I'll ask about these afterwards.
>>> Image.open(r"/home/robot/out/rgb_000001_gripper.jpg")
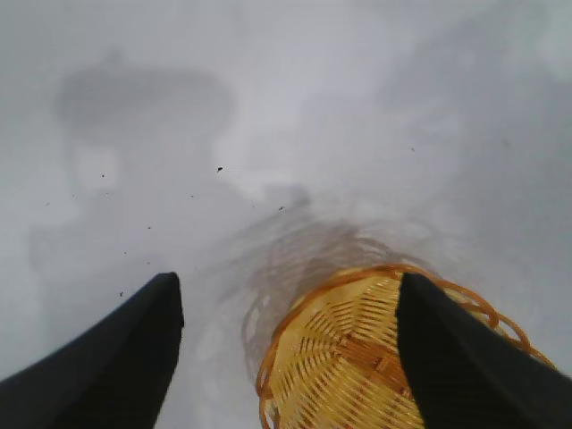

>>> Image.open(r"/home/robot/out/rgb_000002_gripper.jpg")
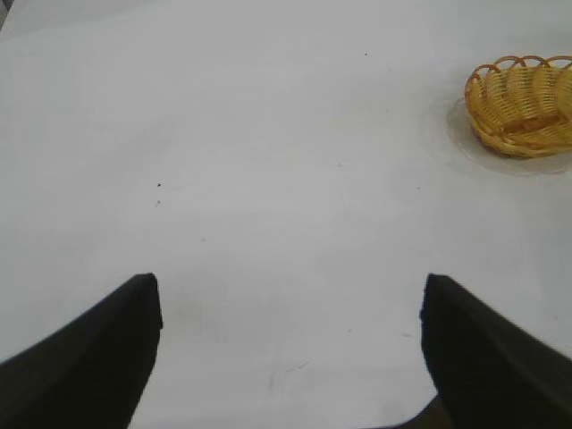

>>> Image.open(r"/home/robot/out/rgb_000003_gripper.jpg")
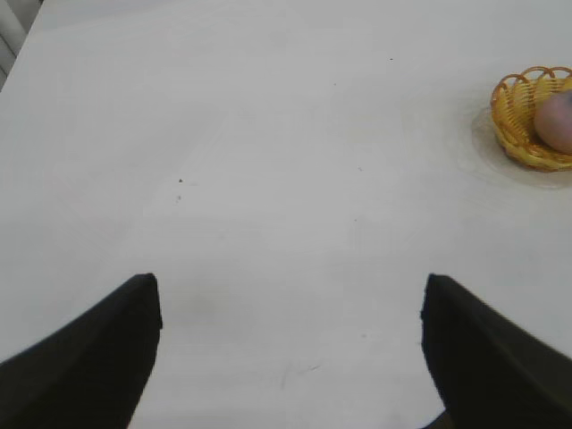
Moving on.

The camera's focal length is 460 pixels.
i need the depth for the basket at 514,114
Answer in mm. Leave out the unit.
459
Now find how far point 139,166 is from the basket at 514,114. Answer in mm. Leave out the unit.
370
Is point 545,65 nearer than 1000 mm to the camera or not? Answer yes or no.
Yes.
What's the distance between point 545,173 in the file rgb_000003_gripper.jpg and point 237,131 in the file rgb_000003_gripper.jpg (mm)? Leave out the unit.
306
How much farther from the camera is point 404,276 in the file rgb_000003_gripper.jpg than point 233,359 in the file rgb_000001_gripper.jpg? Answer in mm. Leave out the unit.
115
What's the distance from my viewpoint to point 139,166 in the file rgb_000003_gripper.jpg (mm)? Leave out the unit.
448
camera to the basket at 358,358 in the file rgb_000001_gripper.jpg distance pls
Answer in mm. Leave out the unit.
246
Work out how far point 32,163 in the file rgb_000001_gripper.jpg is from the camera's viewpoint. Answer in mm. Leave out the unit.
242
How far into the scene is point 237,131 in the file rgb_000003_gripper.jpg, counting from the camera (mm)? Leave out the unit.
477
